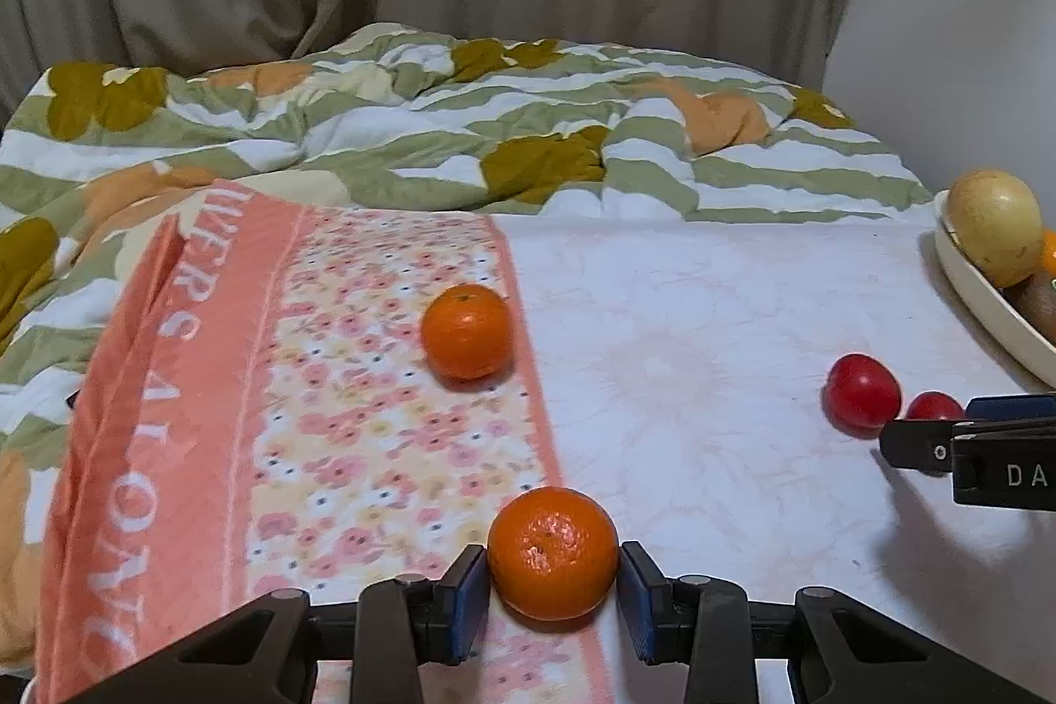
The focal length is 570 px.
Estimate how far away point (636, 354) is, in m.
0.228
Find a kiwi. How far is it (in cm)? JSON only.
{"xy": [1032, 299], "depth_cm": 24.3}
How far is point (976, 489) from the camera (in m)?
0.130
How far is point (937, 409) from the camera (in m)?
0.194
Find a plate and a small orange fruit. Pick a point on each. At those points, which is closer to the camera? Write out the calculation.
Plate: at (998, 317), depth ~ 24.2 cm
Small orange fruit: at (552, 542), depth ~ 14.0 cm
Comparison: 14.0 < 24.2
Answer: small orange fruit
